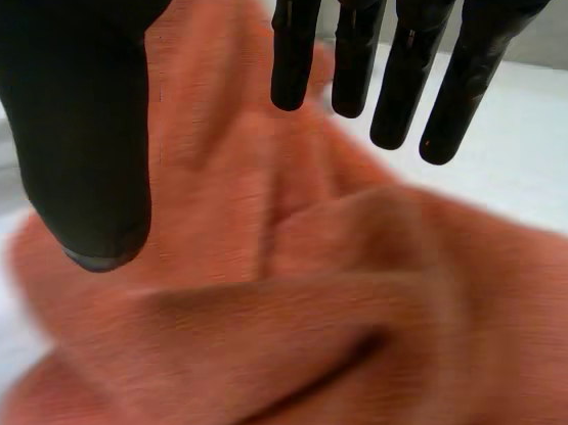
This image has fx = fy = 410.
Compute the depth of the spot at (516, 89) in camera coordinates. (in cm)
53.0
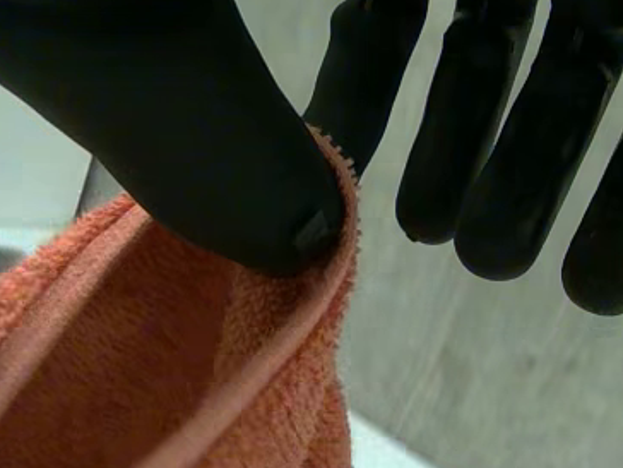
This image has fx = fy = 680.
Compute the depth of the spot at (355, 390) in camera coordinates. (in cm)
74.9
